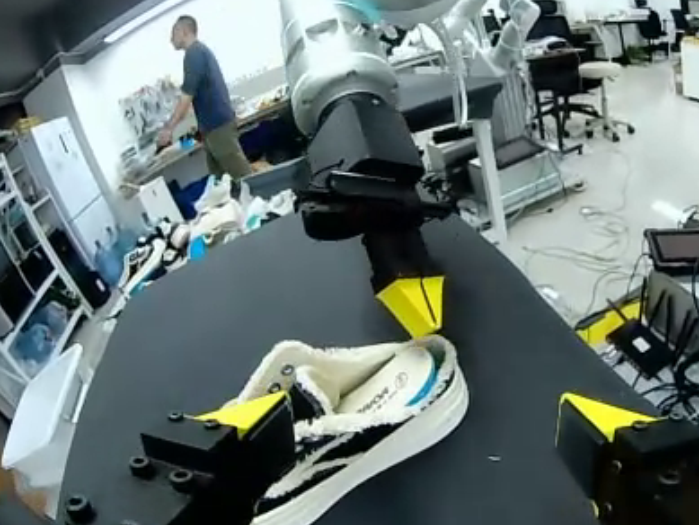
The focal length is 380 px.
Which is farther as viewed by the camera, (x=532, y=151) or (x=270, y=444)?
(x=532, y=151)

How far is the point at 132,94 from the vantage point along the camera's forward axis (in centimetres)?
403.0

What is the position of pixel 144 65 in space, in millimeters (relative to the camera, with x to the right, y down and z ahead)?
(-2781, -2460, 3917)

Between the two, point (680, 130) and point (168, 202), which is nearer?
point (680, 130)

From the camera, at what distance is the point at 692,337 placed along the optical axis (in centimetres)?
68.5

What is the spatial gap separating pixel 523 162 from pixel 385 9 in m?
1.600

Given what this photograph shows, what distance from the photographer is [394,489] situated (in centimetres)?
24.3

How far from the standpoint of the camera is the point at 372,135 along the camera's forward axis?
0.262 m

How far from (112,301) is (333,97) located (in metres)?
3.582

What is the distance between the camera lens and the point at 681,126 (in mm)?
1994

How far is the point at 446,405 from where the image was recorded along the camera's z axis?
0.258 meters

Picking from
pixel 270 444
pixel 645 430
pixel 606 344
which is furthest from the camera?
pixel 606 344

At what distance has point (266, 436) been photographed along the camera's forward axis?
0.094 meters

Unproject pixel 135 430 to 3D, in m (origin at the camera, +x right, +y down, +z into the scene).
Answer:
(-0.291, 0.211, 0.405)

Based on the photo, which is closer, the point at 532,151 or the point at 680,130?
the point at 532,151

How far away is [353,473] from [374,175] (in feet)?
0.712

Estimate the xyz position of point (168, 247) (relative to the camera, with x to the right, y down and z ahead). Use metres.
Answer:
(-0.751, -0.062, 1.434)

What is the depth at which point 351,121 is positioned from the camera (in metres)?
0.264

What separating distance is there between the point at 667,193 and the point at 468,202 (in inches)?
45.02

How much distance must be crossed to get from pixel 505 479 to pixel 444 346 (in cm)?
11.1

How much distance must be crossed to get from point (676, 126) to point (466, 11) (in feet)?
7.581

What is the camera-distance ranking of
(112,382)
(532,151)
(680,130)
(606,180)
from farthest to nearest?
(680,130) > (606,180) > (532,151) > (112,382)

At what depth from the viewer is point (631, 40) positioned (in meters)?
3.859
